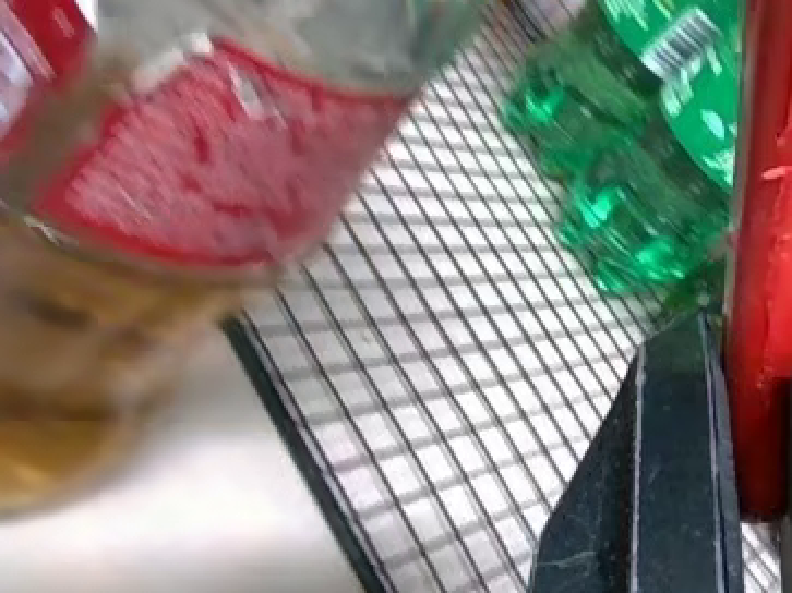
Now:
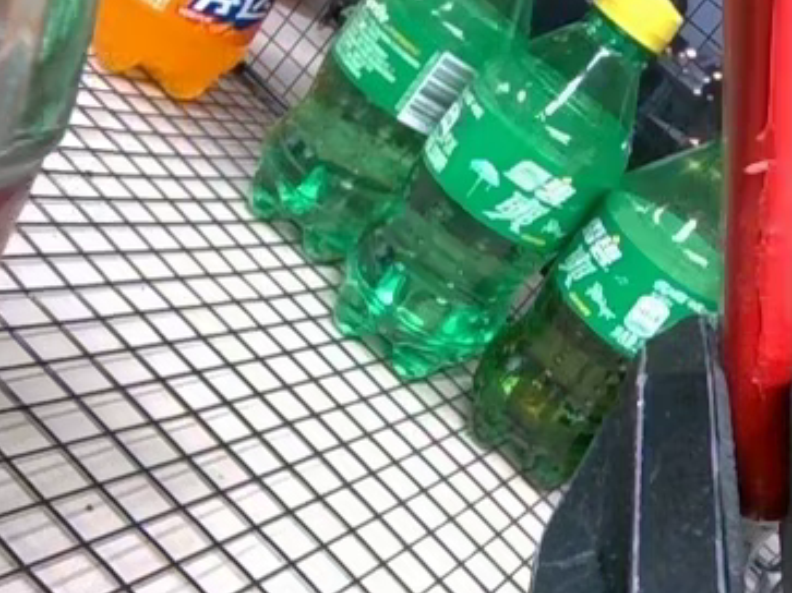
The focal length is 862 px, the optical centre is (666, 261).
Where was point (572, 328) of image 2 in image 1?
hidden
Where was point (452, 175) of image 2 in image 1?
[683, 121]
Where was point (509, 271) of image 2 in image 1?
[713, 217]
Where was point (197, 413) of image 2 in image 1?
[443, 281]
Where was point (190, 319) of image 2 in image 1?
[446, 204]
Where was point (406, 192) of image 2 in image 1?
[638, 129]
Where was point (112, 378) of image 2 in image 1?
[386, 238]
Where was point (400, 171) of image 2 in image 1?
[636, 109]
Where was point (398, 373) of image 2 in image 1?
[599, 287]
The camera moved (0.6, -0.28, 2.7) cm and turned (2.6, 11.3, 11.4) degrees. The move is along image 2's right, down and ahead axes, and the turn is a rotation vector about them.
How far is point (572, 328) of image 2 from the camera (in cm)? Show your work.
Same point in image 1: hidden, so can't triangulate
Depth by eye: about 29.1 cm
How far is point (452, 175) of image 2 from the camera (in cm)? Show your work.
Same point in image 1: (683, 121)
Lens distortion: small
With the camera's turn undone = (683, 121) rotated by (-2.6, -11.3, -11.4) degrees = (488, 175)
Shift in x = 488 - 452 = 36 px
Pixels from centre = 488 - 666 = -178 px
Depth = (focal length * move right - pixels from centre * move ahead) / shift = (862 * 0.6 - (-178) * 2.7) / 36 = (517.2 - (-480.6)) / 36 = 997.8 / 36 = 27.7 cm
